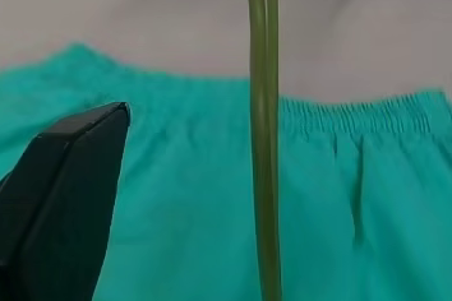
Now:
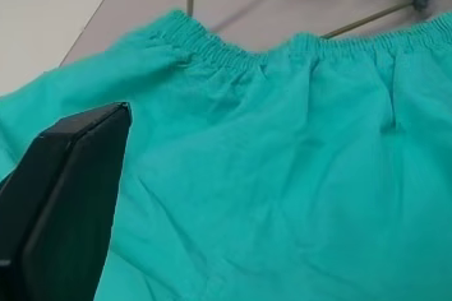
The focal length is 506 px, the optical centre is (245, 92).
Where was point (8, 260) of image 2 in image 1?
on the gripper
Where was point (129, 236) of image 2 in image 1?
out of view
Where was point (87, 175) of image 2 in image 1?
on the gripper
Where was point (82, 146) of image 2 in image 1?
on the gripper
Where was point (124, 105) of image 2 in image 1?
on the gripper
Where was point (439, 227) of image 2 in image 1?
out of view
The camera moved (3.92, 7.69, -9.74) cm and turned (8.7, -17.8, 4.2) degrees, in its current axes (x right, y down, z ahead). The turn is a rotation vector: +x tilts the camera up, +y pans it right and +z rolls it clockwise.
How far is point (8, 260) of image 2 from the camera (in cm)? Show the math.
In image 1: it moves with the camera, so can't triangulate
Depth by eye ≈ 6.0 cm
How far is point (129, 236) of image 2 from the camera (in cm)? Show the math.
In image 1: out of view, so can't triangulate
Depth by eye ≈ 26.5 cm
